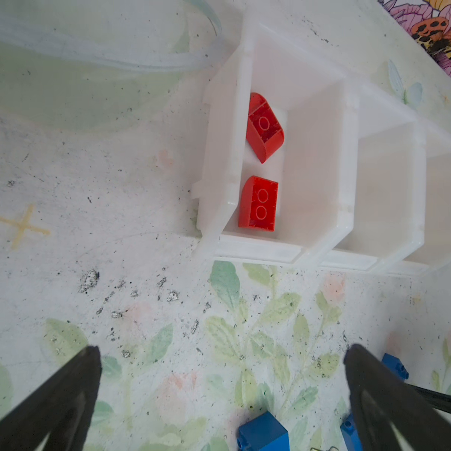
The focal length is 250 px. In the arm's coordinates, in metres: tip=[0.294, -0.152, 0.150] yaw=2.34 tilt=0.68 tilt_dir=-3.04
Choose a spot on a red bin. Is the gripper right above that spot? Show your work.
Red bin: at (224, 164)
Going straight down, the gripper lands at: (153, 287)
Error right in the picture ≈ 0.036 m
Error up in the picture ≈ 0.090 m
Picture right, in the arm's axes = (cos(yaw), sin(yaw)) = (cos(2.34), sin(2.34)) = (-0.696, 0.718)
Picture up, in the arm's axes = (-sin(yaw), cos(yaw)) = (-0.718, -0.696)
Move = error right × picture right + error up × picture up = 0.036 × (-0.696, 0.718) + 0.090 × (-0.718, -0.696) = (-0.090, -0.037) m
New position = tip + move = (0.294, -0.152) + (-0.090, -0.037) = (0.204, -0.189) m
Distance to move = √((-0.090)² + (-0.037)²) = 0.097 m
Lined up (within 0.02 m)? 0.097 ≥ 0.02, so no
